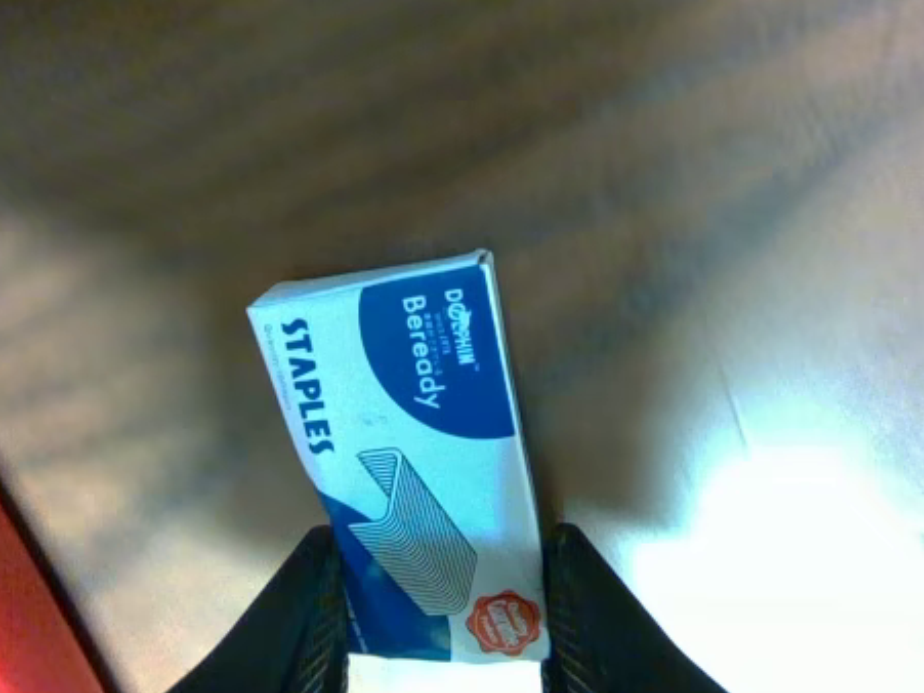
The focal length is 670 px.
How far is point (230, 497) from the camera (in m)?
0.10
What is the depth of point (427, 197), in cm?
8.9
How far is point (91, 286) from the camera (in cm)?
9.9
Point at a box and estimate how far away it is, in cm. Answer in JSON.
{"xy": [378, 339], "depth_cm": 7.8}
